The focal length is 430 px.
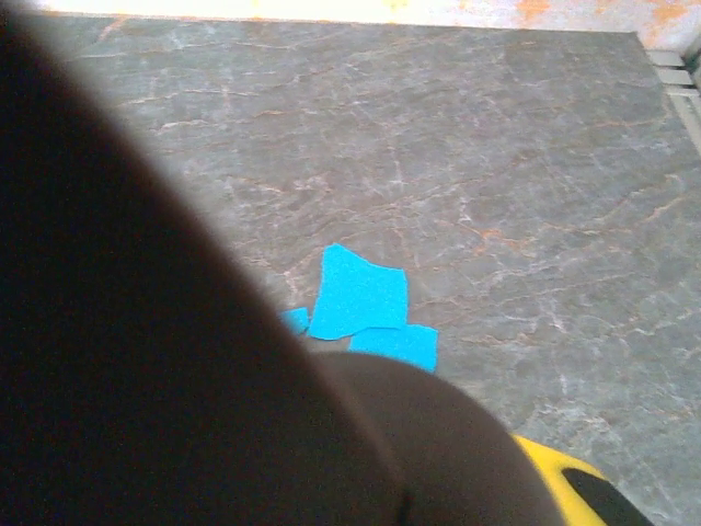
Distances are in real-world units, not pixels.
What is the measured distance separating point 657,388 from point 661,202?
0.160 m

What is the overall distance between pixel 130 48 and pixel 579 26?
465 mm

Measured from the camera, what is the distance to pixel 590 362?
0.283 meters

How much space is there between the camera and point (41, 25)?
429mm

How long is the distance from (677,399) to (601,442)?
63 mm

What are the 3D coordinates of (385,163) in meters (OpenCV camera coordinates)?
(0.025, -0.080, 0.358)

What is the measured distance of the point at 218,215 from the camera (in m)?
0.328

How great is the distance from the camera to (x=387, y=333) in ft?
0.943

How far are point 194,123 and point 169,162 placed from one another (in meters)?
0.047

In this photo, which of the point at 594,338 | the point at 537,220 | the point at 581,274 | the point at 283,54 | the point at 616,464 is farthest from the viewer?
the point at 283,54

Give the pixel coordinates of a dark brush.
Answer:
[164, 362]

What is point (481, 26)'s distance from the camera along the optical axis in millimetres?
453

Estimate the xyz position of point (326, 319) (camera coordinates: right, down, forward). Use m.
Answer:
(-0.019, 0.041, 0.290)

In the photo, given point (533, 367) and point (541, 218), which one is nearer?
point (533, 367)

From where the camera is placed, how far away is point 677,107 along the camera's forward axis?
429 millimetres

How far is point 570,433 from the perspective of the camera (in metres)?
0.261

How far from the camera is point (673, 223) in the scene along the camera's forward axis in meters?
0.340

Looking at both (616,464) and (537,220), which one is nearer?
(616,464)
